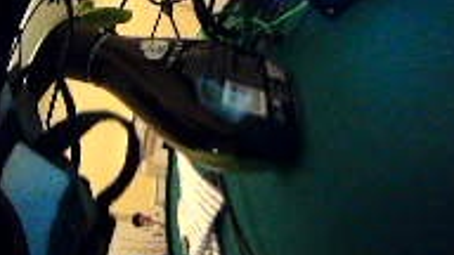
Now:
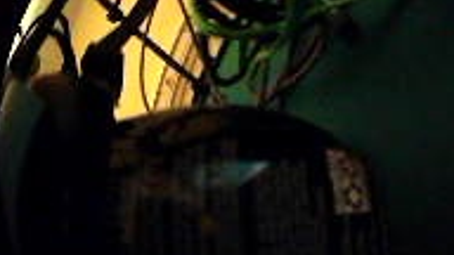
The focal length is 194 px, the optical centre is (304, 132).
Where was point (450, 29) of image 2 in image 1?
[321, 24]
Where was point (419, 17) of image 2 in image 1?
[309, 23]
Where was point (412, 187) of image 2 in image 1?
[303, 101]
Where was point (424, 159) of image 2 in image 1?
[307, 86]
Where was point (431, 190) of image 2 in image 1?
[310, 97]
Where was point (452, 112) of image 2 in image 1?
[318, 61]
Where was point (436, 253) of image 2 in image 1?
[318, 127]
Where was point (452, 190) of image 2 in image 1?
[319, 93]
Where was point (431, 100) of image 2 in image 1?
[310, 60]
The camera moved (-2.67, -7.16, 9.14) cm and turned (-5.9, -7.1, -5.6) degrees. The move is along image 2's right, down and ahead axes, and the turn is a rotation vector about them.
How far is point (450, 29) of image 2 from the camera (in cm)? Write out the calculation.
Match in image 1: (321, 24)
Lens distortion: too large to triangulate
Estimated depth: about 7.3 cm
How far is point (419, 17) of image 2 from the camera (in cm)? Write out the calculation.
Match in image 1: (309, 23)
Lens distortion: too large to triangulate
Estimated depth: about 8.9 cm
